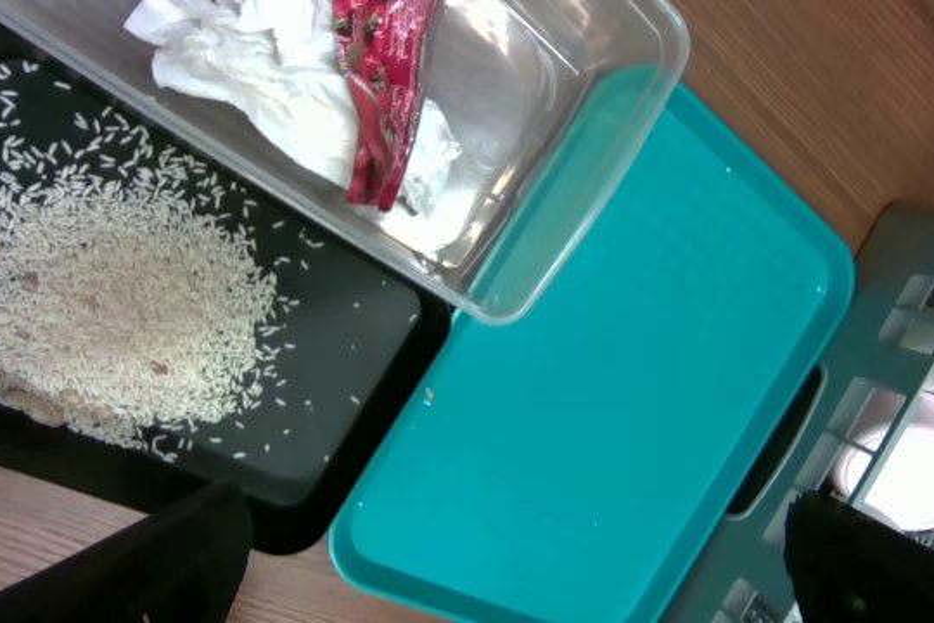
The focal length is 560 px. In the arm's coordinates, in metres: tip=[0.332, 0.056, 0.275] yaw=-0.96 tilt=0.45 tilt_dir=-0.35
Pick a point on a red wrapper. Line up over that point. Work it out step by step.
Red wrapper: at (383, 26)
Where the gripper would land: (355, 280)
Gap right in the image ≈ 0.015 m
Gap up in the image ≈ 0.138 m
Image right, in the arm's axes = (cos(yaw), sin(yaw)) = (cos(-0.96), sin(-0.96)) = (0.574, -0.819)
Image up, in the arm's axes = (-sin(yaw), cos(yaw)) = (0.819, 0.574)
Move = gap right × image right + gap up × image up = 0.015 × (0.574, -0.819) + 0.138 × (0.819, 0.574) = (0.122, 0.067) m
New position = tip + move = (0.332, 0.056) + (0.122, 0.067) = (0.454, 0.123) m
Length of the move = √(0.122² + 0.067²) = 0.139 m
Lined up to begin with (within 0.02 m)? 0.139 ≥ 0.02, so no
